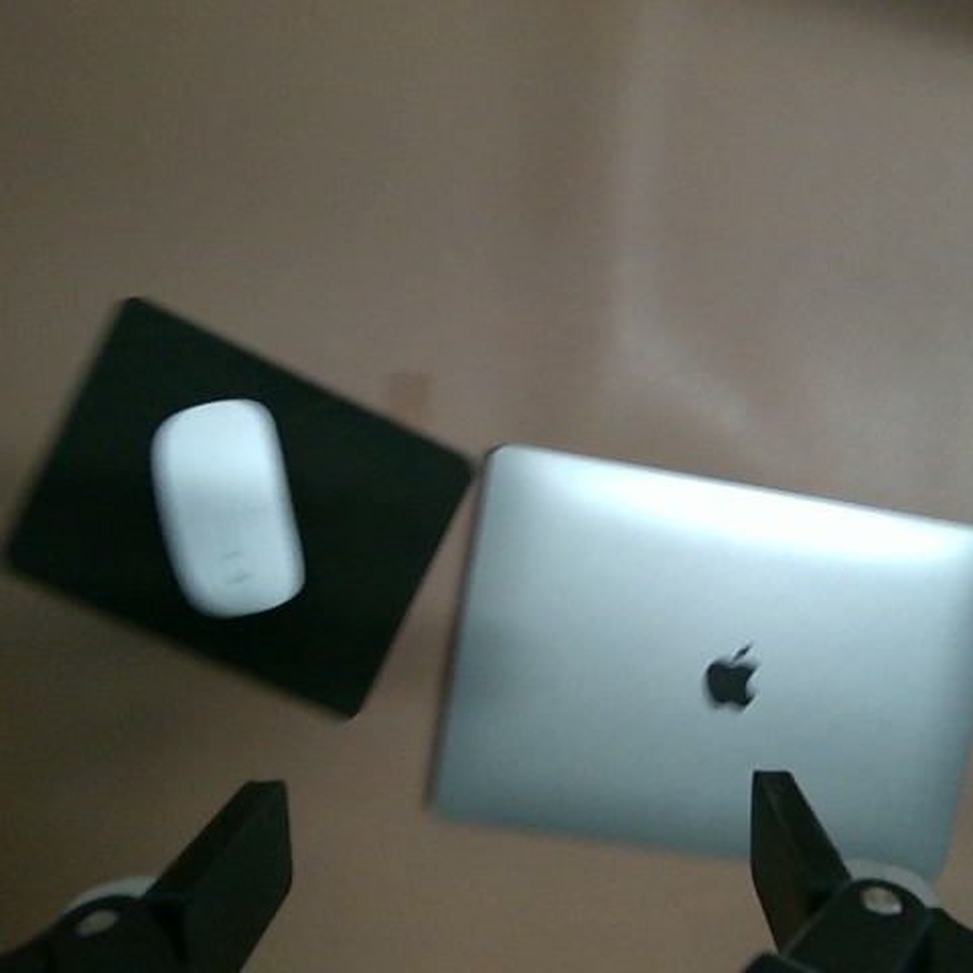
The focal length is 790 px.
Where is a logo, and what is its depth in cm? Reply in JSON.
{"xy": [726, 678], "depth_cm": 44.4}
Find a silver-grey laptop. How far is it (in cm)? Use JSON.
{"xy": [674, 633], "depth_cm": 44.0}
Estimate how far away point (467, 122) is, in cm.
42.0
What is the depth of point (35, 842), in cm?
42.0
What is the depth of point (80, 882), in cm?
42.3
